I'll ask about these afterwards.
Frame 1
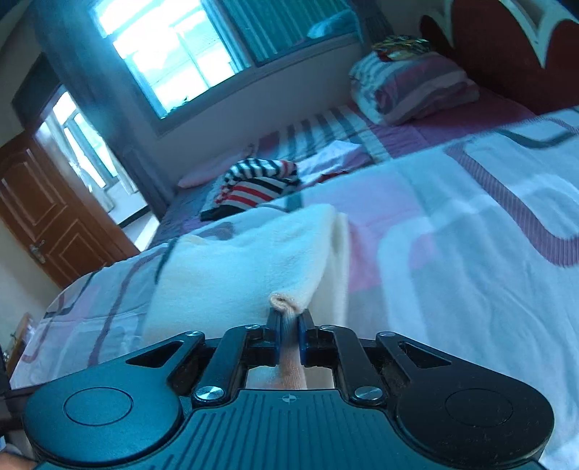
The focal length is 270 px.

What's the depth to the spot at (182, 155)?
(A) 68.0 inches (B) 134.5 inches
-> A
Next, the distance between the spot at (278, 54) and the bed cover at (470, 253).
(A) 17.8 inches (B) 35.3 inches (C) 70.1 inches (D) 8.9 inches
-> C
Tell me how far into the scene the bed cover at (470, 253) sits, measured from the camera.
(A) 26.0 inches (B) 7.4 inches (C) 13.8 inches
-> B
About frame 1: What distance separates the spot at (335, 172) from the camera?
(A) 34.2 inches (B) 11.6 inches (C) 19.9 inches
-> A
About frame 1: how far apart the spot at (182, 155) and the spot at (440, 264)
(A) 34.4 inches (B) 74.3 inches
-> B
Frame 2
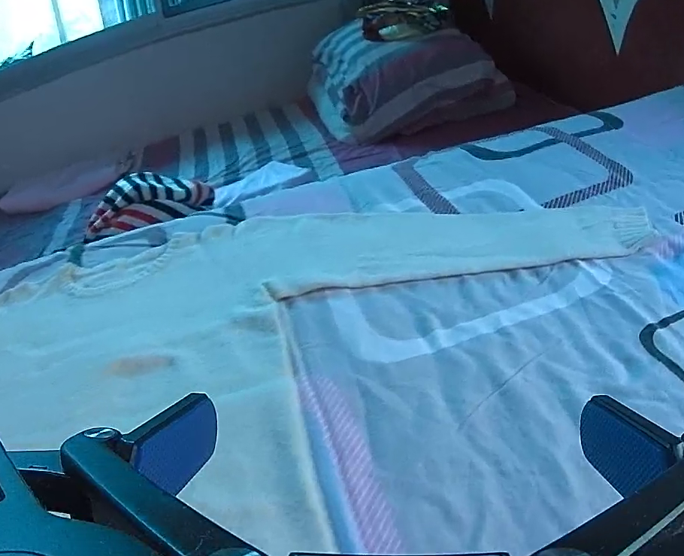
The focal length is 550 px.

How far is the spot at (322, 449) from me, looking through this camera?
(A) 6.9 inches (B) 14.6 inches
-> B
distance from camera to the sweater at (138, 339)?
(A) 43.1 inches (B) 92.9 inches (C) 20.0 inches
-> C
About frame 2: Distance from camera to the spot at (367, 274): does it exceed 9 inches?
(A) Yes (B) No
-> A
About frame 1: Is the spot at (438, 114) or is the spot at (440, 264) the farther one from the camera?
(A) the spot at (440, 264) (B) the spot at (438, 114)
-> B
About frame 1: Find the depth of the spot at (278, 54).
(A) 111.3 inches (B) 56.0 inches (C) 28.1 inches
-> B
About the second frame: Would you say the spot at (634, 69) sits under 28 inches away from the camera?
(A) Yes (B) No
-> B
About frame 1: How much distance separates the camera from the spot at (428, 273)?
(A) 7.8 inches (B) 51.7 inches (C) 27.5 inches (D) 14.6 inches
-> A
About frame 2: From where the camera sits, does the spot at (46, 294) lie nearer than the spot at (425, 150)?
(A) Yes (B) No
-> A
